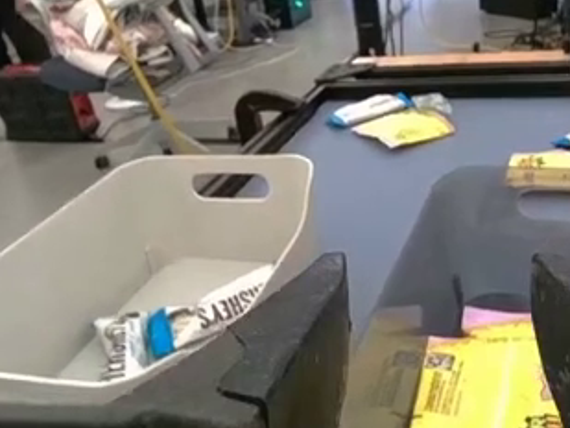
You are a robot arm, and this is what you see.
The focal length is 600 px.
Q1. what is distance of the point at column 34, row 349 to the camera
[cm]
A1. 35.5 centimeters

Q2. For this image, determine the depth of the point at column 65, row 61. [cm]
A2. 262.7 centimeters

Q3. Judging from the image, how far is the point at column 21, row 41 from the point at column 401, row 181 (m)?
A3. 3.185 meters

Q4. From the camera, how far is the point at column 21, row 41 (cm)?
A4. 322.6 centimeters

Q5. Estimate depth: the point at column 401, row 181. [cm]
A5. 49.5 centimeters

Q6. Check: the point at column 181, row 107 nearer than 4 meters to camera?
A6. yes

